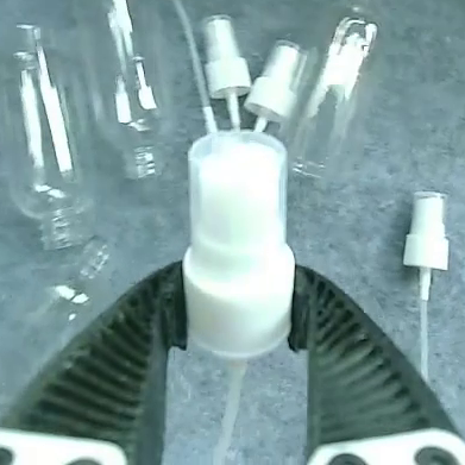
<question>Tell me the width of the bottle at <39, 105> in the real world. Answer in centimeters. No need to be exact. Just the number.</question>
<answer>4</answer>
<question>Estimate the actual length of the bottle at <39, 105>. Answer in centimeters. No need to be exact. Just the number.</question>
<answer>12</answer>
